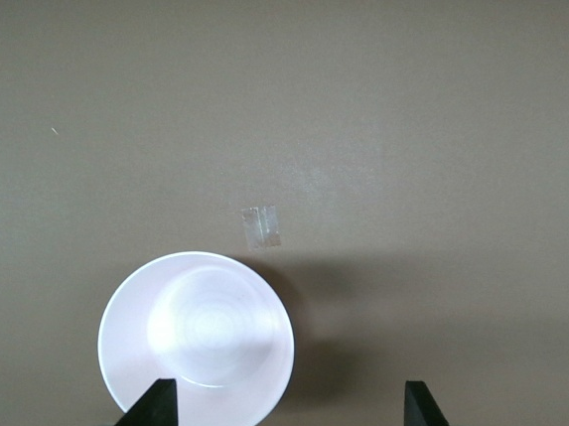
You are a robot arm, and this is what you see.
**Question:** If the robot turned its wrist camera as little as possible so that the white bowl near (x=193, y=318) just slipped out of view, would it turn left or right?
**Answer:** right

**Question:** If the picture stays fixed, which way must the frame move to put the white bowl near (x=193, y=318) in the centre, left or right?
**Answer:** left

